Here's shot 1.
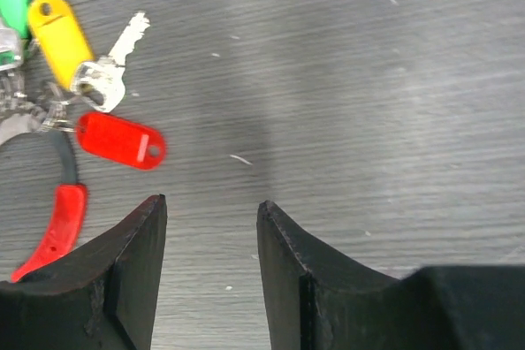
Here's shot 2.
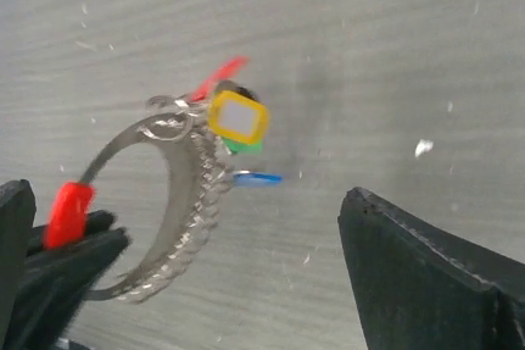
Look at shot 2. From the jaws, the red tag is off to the left as seen in the photo.
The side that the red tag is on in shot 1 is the left.
